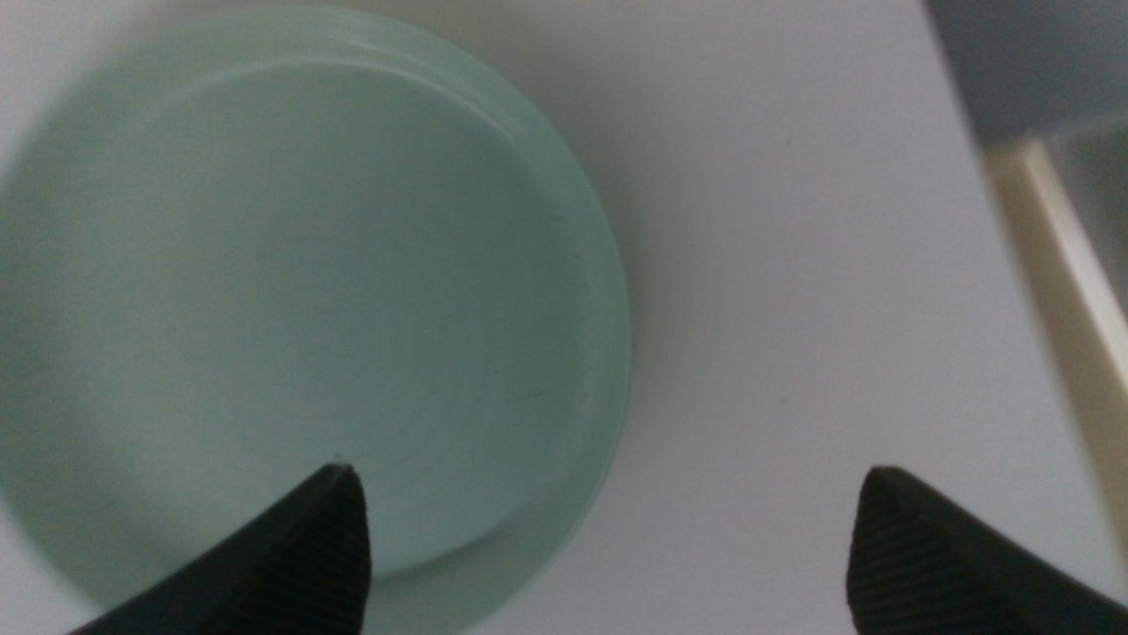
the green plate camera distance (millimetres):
236
